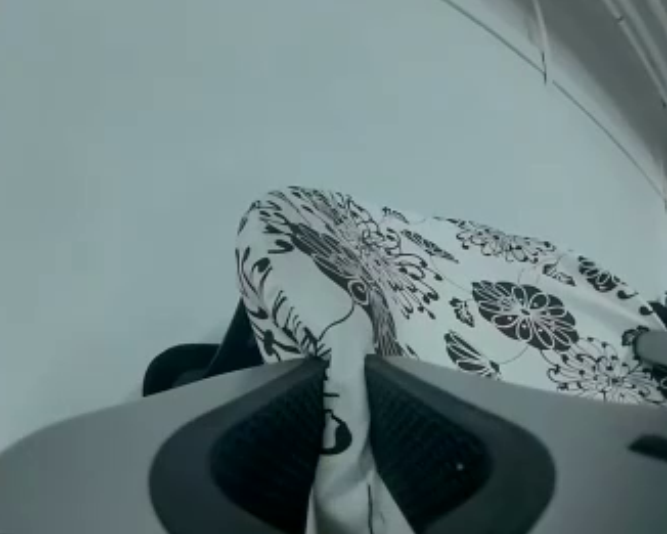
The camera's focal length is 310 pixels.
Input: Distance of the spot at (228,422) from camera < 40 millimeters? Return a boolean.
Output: False
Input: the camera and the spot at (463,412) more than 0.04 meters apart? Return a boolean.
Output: True
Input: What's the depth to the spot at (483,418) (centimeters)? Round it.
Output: The spot at (483,418) sits about 7 centimeters away.
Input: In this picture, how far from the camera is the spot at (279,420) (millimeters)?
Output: 84 millimeters or so.
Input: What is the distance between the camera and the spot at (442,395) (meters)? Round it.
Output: About 0.08 meters.
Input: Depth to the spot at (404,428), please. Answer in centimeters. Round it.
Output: Maybe 9 centimeters.
